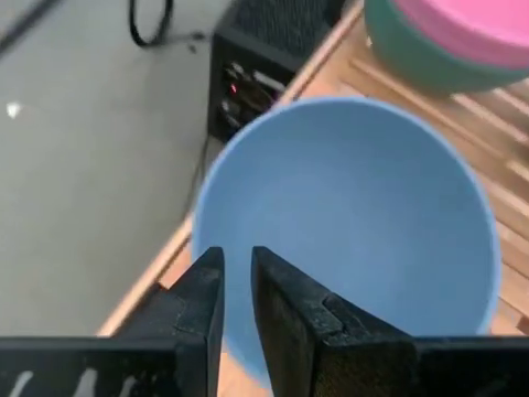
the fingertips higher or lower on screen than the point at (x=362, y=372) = higher
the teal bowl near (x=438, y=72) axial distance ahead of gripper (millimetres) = 158
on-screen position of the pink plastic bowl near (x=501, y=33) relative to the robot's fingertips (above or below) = above
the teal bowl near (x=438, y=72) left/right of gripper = right
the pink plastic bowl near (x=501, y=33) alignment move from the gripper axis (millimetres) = right by 152, up by 77
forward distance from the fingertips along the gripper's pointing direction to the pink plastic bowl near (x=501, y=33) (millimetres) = 123
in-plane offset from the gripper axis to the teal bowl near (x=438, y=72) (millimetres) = right by 142, up by 56
